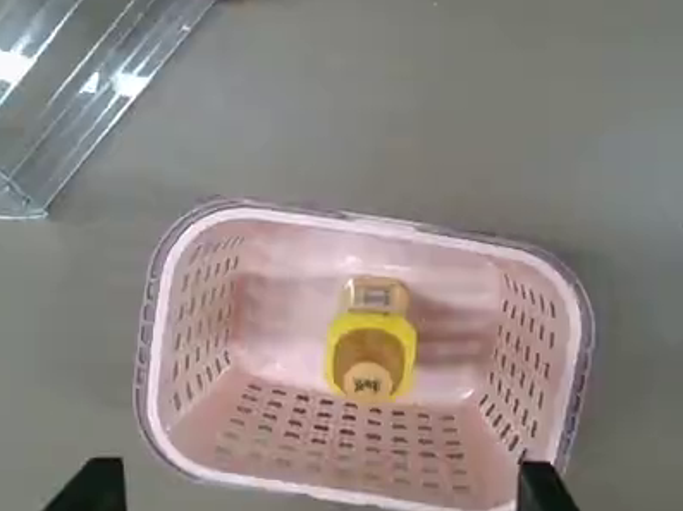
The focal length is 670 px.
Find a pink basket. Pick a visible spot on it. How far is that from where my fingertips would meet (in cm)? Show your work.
Where the fingertips would meet: pixel (325, 470), depth ≈ 15.6 cm
Pink basket: pixel (238, 406), depth ≈ 56.1 cm
Ahead = object depth − fingertip depth = 56.1 − 15.6 = 40.5 cm
Right of the fingertips ≈ -9.4 cm
Down from the fingertips ≈ 7.8 cm
Total distance = √(ahead² + right² + down²) = √(40.5² + (-9.4)² + 7.8²) = 42.3 cm
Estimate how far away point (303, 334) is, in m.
0.619
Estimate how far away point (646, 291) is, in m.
0.612
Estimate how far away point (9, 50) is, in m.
0.589
